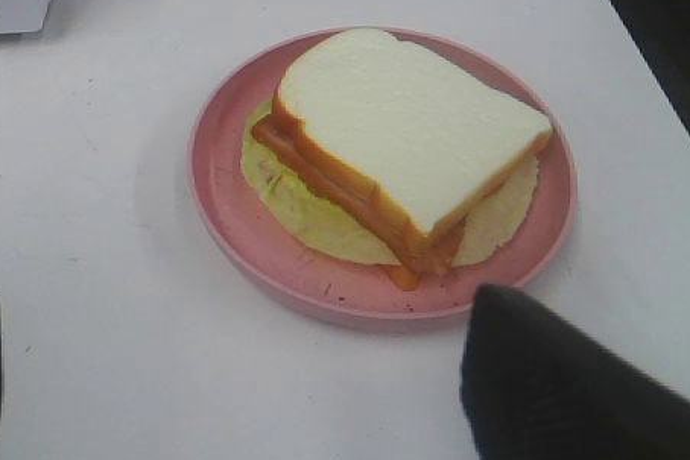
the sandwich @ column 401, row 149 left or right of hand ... right
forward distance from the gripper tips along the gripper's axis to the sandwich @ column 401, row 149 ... 0.260 m
